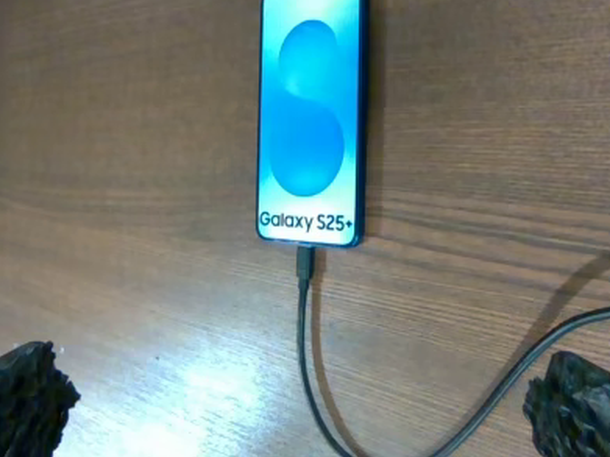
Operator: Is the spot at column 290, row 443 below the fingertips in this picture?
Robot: Yes
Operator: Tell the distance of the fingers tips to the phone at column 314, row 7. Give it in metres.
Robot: About 0.24 metres
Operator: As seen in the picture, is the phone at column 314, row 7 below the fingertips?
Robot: No
